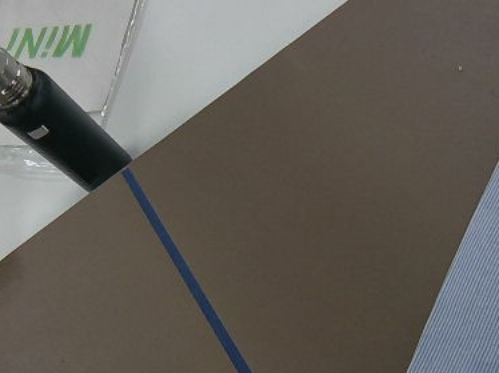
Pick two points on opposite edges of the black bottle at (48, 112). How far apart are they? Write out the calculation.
Physical span ≈ 6.6 cm
Endpoints: (23, 140), (66, 95)
Span in pixels = sqrt((66 - 23)^2 + (140 - 95)^2) = 62 px
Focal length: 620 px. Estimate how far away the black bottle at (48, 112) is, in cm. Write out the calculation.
Depth = focal length * physical span / span in pixels = 620 * 6.6 / 62 = 66.0 cm
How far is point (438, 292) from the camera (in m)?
0.504
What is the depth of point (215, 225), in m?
0.596
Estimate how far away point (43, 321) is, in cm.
61.9
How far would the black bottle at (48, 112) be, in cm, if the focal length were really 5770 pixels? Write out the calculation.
Depth = focal length * physical span / span in pixels = 5770 * 6.6 / 62 = 614.2 cm
